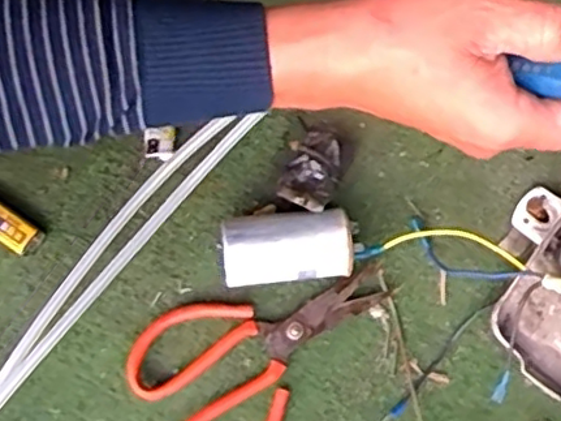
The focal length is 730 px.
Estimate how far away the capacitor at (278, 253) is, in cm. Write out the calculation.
Edges: (220, 254), (352, 241)
True size ≈ 9.7 cm
Size in pixels = √((352 − 220)² + (254 − 241)²) = 133 px
Distance = focal length × true size ÷ size in pixels = 730 × 9.7 ÷ 133 = 53.2 cm
